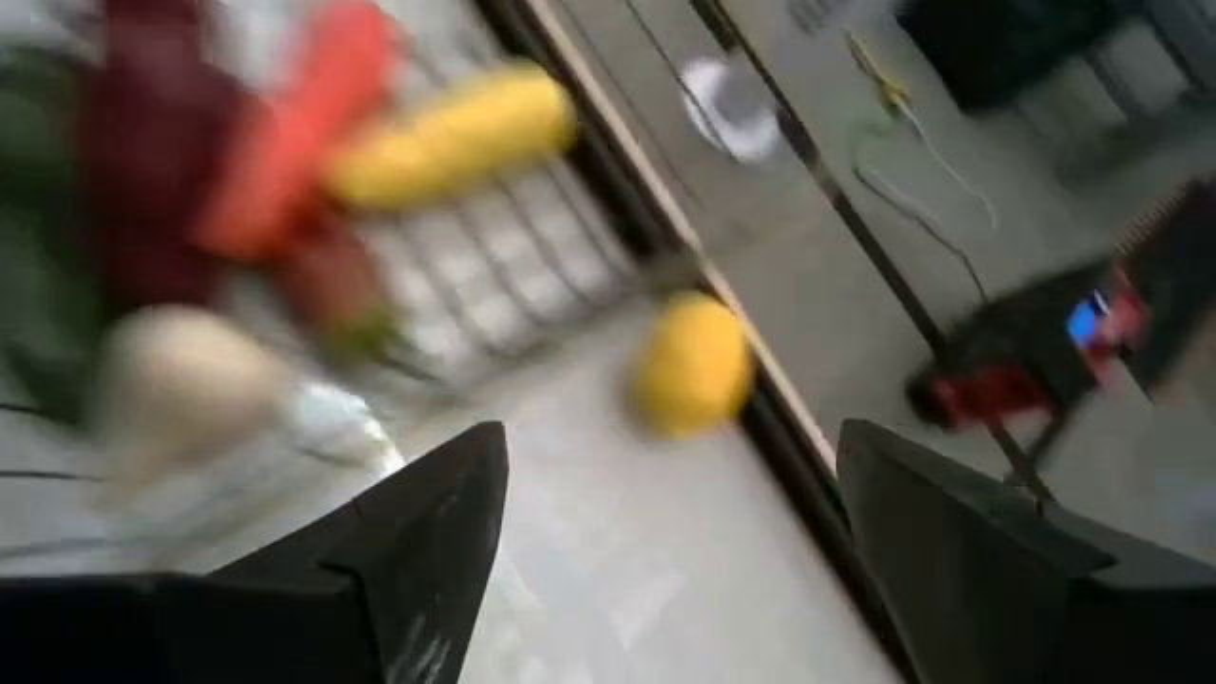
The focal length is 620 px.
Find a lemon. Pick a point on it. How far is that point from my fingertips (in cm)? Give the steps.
Where the fingertips would meet: at (676, 450), depth ≈ 10.9 cm
Lemon: at (694, 371), depth ≈ 29.1 cm
Ahead = object depth - fingertip depth = 29.1 - 10.9 = 18.2 cm
Right of the fingertips ≈ 2.6 cm
Down from the fingertips ≈ -0.6 cm
Distance = sqrt(ahead^2 + right^2 + down^2) = sqrt(18.2^2 + 2.6^2 + (-0.6)^2) = 18.4 cm
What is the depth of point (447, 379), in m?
0.28
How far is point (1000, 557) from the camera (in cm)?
6.9
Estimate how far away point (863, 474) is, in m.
0.10
